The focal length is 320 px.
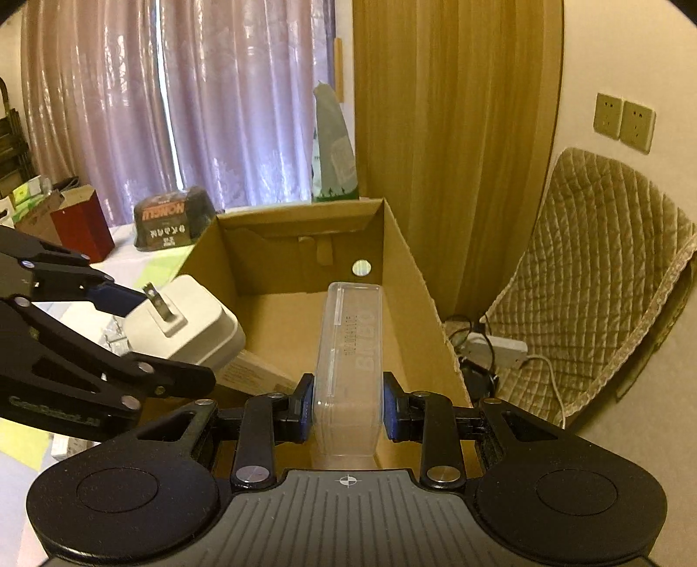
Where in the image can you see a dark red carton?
(83, 227)

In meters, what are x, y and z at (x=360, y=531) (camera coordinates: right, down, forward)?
(0.002, 0.037, 0.044)

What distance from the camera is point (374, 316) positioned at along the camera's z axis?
14.5 centimetres

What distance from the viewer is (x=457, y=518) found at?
0.04 metres

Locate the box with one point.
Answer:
(414,284)

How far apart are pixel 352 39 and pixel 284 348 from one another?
1.949ft

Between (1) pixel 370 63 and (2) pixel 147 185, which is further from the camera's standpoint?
(2) pixel 147 185

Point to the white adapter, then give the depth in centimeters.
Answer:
(187,327), 15.3 centimeters

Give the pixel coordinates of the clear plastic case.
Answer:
(347, 349)

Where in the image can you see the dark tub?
[174,223]

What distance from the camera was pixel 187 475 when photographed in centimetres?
5.2

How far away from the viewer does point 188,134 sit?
1287 mm

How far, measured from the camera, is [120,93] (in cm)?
104.3

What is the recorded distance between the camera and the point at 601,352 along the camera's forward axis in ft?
1.46

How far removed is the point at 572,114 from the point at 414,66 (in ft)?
1.27

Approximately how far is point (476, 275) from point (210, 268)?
2.462ft

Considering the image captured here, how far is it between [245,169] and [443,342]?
60.31 inches

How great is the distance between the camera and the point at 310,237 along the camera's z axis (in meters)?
0.39

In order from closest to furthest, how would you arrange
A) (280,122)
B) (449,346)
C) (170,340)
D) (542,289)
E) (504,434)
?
(504,434) < (170,340) < (449,346) < (542,289) < (280,122)

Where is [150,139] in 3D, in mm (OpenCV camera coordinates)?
(-972, -802, 1248)

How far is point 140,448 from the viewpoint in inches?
2.25

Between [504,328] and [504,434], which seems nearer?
[504,434]
